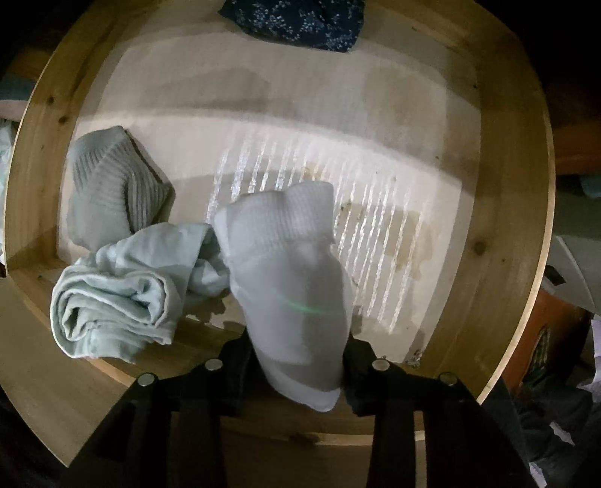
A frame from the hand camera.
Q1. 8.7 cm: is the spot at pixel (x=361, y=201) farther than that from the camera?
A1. Yes.

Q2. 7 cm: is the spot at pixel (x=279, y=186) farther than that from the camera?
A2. Yes.

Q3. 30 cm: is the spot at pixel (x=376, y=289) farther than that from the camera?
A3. No.

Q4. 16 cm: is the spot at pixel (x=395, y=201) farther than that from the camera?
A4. No.

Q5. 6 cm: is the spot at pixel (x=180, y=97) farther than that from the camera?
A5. Yes.

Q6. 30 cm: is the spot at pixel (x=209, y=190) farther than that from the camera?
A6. No.

